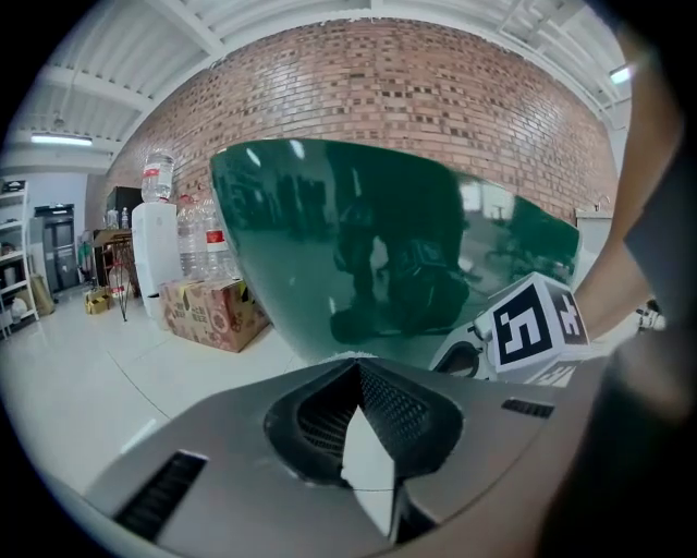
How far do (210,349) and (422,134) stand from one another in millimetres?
1570

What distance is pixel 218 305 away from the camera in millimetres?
572

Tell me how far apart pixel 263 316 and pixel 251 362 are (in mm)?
304

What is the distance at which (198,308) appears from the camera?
59.3 centimetres

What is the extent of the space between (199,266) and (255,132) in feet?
2.97

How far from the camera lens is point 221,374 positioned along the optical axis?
1.577 feet

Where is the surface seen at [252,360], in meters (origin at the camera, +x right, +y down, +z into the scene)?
(-0.417, 0.360, 0.587)

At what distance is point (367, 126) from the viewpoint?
73.2 centimetres

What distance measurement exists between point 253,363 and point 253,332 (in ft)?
0.69

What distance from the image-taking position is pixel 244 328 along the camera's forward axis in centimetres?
67.2

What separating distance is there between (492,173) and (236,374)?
1.63m

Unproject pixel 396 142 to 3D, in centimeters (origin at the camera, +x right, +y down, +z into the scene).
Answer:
(24.7, -72.1, 74.1)

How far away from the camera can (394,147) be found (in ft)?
2.46

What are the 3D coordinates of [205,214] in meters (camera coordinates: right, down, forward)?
(-0.751, -0.311, 0.657)

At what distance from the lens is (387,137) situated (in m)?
0.74

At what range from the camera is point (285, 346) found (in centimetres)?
70.9

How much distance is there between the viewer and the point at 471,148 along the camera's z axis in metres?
0.70
